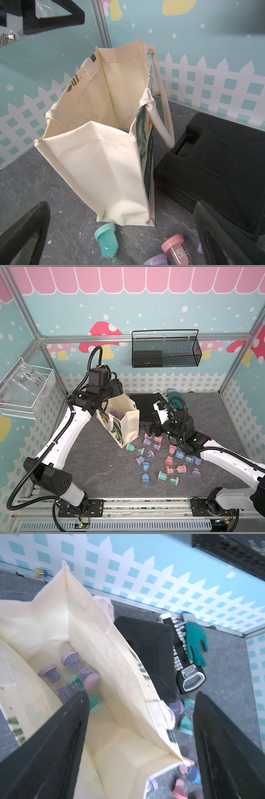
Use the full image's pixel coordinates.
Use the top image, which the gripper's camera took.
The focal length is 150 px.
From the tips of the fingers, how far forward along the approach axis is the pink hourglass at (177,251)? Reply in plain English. The pink hourglass at (177,251) is 7.6 centimeters ahead.
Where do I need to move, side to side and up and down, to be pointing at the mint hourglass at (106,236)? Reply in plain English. The offset is 3.2 centimeters to the left and 21.9 centimeters down.
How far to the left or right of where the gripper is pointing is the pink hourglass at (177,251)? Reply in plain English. Approximately 9.2 centimeters to the right.
